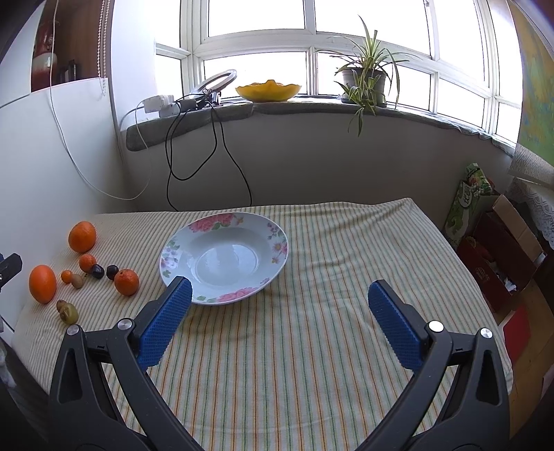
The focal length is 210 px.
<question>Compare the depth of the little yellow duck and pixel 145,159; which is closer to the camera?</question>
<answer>not found</answer>
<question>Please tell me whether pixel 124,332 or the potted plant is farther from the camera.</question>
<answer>the potted plant</answer>
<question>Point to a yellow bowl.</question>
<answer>269,92</answer>
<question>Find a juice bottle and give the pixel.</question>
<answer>no juice bottle in view</answer>
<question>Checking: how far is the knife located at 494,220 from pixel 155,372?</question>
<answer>knife not found</answer>
